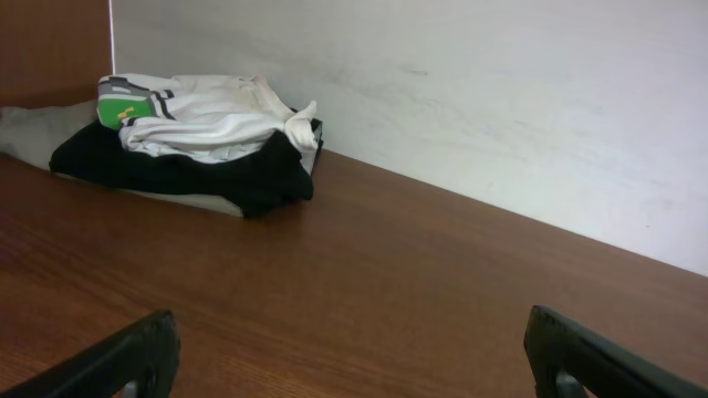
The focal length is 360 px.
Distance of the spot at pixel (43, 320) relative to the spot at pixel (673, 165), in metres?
0.775 metres
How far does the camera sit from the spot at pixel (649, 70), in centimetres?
49.8 centimetres
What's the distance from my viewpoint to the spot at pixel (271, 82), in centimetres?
60.6 centimetres
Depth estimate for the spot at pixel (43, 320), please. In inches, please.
9.6 inches
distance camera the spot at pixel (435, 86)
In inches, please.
22.1 inches
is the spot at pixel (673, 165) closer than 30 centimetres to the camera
no
